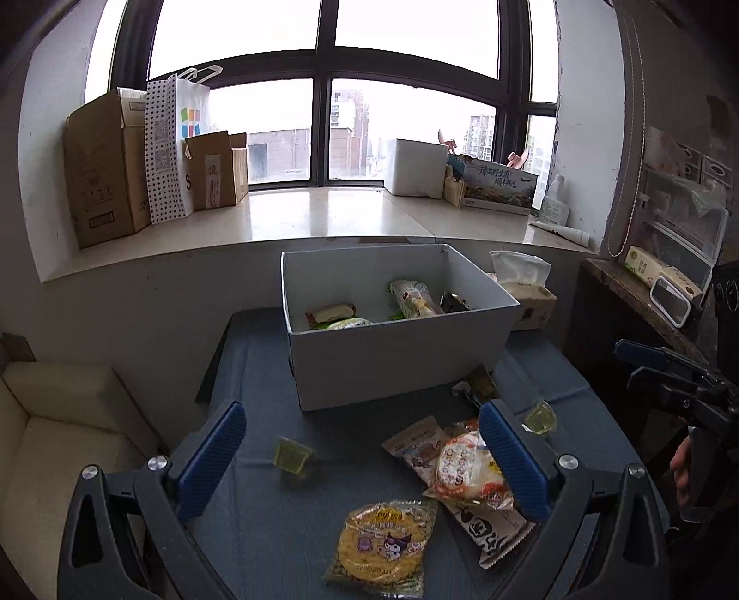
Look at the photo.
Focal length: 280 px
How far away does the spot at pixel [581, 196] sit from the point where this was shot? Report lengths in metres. The camera is 0.615 metres from the spot at pixel [581, 196].
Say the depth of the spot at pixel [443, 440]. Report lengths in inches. It's roughly 11.0 inches from the lens.
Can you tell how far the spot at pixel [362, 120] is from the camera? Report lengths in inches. 32.1 inches.
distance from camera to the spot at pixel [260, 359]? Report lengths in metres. That's 0.398 metres.
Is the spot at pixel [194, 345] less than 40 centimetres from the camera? No.
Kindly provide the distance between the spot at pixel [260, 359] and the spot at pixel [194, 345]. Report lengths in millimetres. Somewhere around 231 millimetres.
